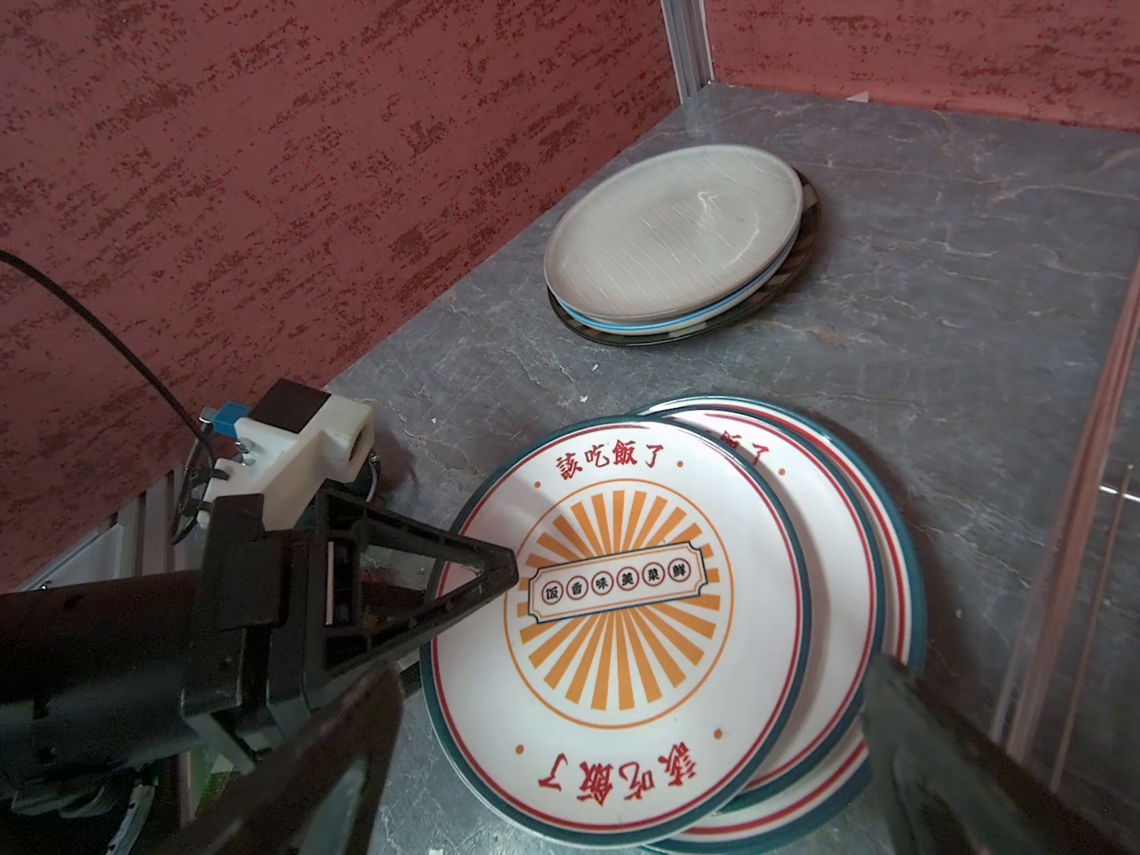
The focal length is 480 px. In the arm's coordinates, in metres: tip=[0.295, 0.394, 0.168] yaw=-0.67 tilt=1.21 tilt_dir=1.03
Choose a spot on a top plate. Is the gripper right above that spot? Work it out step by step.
Top plate: at (683, 226)
Going straight down, the gripper lands at: (723, 769)
Gap right in the image ≈ 0.019 m (measured in the arm's xy plane; from this camera angle, the point appears left of the landing spot)
Gap up in the image ≈ 0.347 m
Image right, in the arm's axes = (cos(yaw), sin(yaw)) = (cos(-0.67), sin(-0.67)) = (0.784, -0.621)
Image up, in the arm's axes = (-sin(yaw), cos(yaw)) = (0.621, 0.784)
Move = gap right × image right + gap up × image up = 0.019 × (0.784, -0.621) + 0.347 × (0.621, 0.784) = (0.230, 0.260) m
Target = tip + move = (0.295, 0.394) + (0.230, 0.260) = (0.525, 0.654) m
Distance to move = √(0.230² + 0.260²) = 0.347 m
Lined up (within 0.02 m)? 0.347 ≥ 0.02, so no
